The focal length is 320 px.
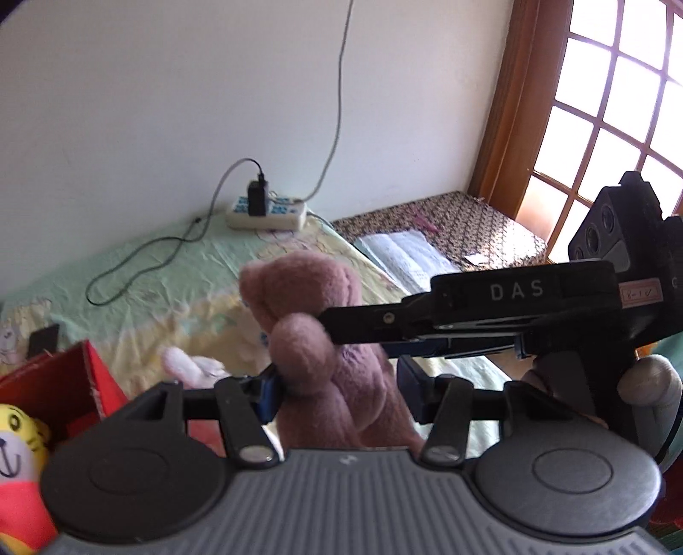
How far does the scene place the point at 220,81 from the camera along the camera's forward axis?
0.49m

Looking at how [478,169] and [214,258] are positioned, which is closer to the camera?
[214,258]

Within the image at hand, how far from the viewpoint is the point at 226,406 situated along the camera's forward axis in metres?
0.08

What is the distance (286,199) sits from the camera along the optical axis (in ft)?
2.19

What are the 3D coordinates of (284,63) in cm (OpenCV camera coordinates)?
(-14.6, -47.0, 55.0)

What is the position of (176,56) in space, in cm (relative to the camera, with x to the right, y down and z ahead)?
(-32.1, -41.3, 39.9)

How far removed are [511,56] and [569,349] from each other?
1369 mm

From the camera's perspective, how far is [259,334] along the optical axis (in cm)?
37.0

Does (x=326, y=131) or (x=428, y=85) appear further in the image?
(x=428, y=85)

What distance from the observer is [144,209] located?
0.54 m

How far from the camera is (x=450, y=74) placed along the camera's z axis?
86.3cm

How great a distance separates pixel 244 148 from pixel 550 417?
70.8 cm

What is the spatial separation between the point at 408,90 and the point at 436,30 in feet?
0.78

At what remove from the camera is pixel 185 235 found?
0.59 metres

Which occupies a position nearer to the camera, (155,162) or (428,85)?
(155,162)

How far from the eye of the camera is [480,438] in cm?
33.7

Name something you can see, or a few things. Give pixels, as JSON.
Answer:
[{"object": "yellow tiger toy", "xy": [19, 440]}]

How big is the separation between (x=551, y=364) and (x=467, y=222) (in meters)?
1.04
